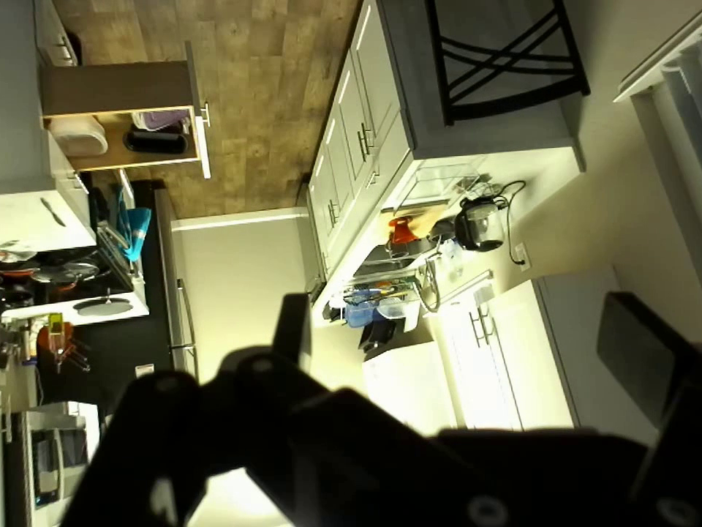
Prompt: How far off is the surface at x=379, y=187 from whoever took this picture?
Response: About 247.6 centimetres

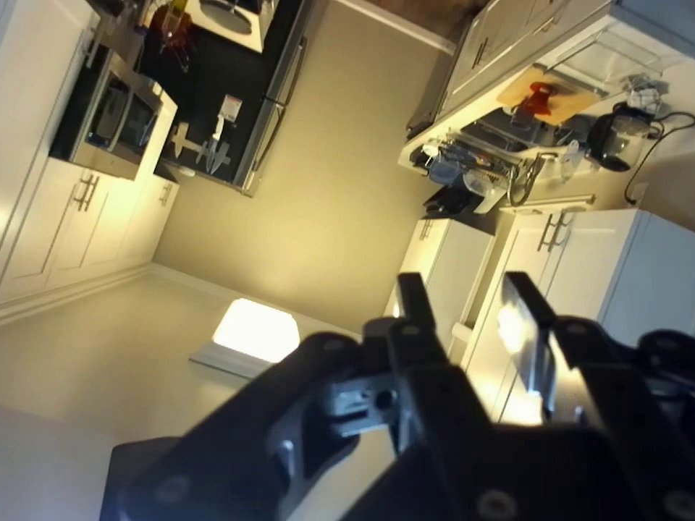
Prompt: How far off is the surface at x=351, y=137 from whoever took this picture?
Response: About 457.8 centimetres

